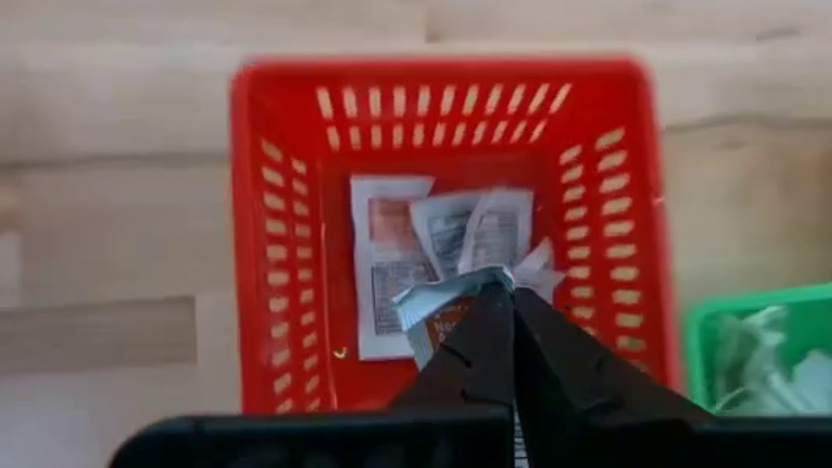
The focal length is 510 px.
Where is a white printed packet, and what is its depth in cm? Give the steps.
Location: (390, 256)
Edge pixels: (391, 176), (391, 357)
Span in pixels = 357 - 176 = 181 px
Real span ≈ 6.3 cm
Distance = focal length × real span / span in pixels = 510 × 6.3 / 181 = 17.8 cm
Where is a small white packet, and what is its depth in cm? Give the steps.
Location: (498, 231)
Edge pixels: (466, 229), (529, 234)
Span in pixels = √((529 - 466)² + (234 - 229)²) = 63 px
Real span ≈ 2.3 cm
Distance = focal length × real span / span in pixels = 510 × 2.3 / 63 = 18.6 cm
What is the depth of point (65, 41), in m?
0.176
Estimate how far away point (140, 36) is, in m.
0.179
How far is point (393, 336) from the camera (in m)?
0.176
